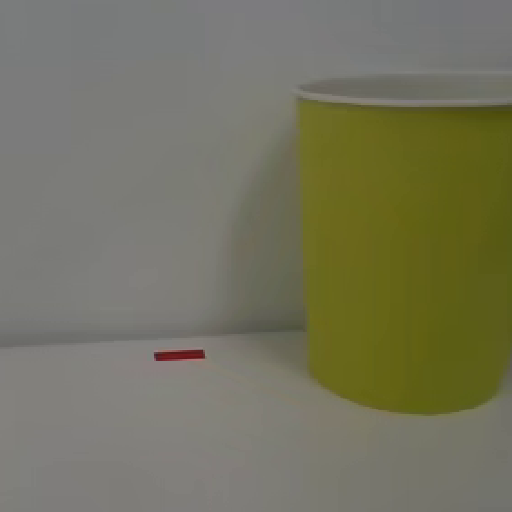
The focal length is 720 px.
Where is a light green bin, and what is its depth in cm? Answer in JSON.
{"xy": [436, 244], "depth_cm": 45.5}
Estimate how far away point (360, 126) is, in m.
0.440
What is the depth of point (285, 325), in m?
0.687
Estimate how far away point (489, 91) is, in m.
0.549
